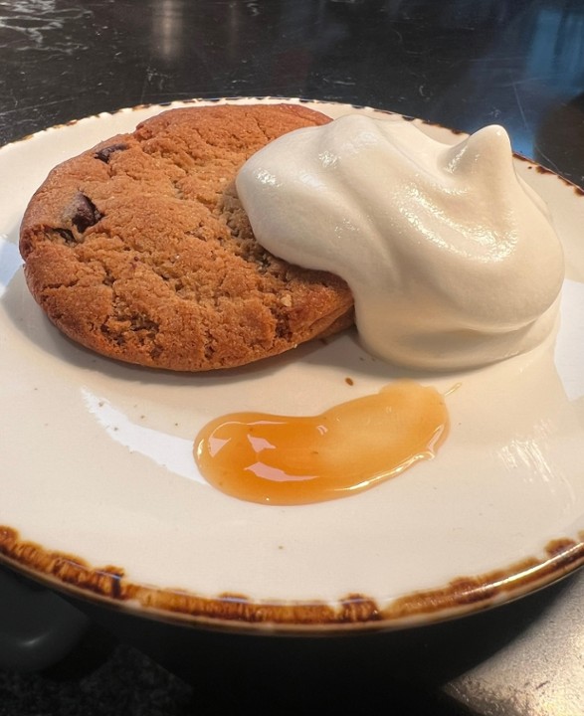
longest side of the caramel sauce - 55 mm
the whipped cream dollop_width - 78 mm
measured distance the golden brown cookie crust at (172, 248) to the caramel sauce at (323, 447) - 60 mm
the golden brown cookie crust distance from lens - 232 mm
